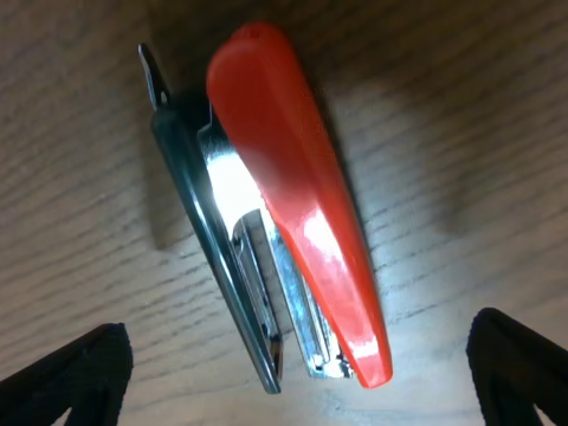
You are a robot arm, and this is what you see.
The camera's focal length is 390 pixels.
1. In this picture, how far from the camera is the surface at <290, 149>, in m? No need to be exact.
About 0.07 metres
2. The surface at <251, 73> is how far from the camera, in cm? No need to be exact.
About 6 centimetres
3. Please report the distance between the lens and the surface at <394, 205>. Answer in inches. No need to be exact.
About 4 inches
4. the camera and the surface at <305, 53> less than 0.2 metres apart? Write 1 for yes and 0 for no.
1
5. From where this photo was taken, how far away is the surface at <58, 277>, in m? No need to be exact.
About 0.12 metres
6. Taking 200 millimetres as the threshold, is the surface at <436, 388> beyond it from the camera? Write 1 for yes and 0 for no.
0
